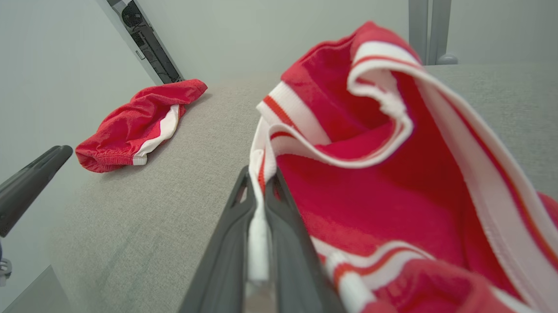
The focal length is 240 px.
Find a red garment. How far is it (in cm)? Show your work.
Position in the image: (139, 125)
Opposite edges: (94, 171), (185, 80)
Size in pixels = sqrt((185 - 94)**2 + (171 - 80)**2) = 129 px
Actual size ~ 24.2 cm
Distance = focal length * actual size / size in pixels = 240 * 24.2 / 129 = 45.0 cm
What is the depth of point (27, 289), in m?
0.720
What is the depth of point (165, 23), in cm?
96.4
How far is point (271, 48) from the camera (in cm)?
77.9
